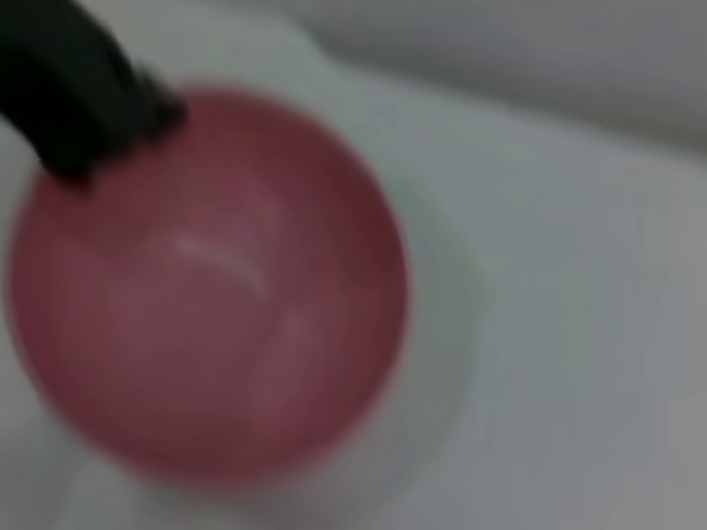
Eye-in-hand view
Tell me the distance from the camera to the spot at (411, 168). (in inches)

19.3 in

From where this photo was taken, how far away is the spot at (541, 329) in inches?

16.8 in

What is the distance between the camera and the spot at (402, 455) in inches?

15.4 in

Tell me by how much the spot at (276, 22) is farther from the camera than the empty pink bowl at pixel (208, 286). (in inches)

5.3 in

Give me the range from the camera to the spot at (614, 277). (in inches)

17.3 in

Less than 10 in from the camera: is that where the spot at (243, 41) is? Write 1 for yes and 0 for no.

0

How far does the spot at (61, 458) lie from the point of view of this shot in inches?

15.6 in

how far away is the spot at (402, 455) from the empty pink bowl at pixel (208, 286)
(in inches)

5.2 in

